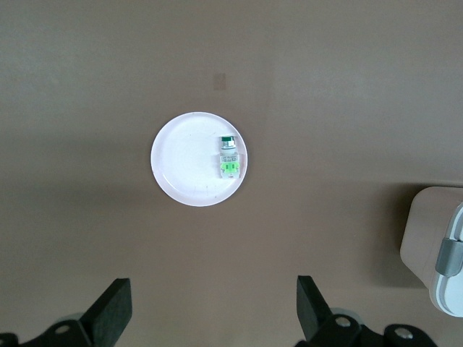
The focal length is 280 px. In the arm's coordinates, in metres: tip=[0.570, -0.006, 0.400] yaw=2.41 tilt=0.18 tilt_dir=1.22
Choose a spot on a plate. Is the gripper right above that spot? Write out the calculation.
Plate: at (185, 151)
Where the gripper would land: (214, 157)
Offset right in the image ≈ -0.056 m
Offset up in the image ≈ 0.014 m
Image right, in the arm's axes = (cos(yaw), sin(yaw)) = (cos(2.41), sin(2.41)) = (-0.744, 0.668)
Image up, in the arm's axes = (-sin(yaw), cos(yaw)) = (-0.668, -0.744)
Move = offset right × image right + offset up × image up = -0.056 × (-0.744, 0.668) + 0.014 × (-0.668, -0.744) = (0.032, -0.048) m
Goal = tip + move = (0.570, -0.006) + (0.032, -0.048) = (0.602, -0.054) m
Length of the move = √(0.032² + (-0.048)²) = 0.058 m
Lined up (within 0.02 m)? 0.058 ≥ 0.02, so no
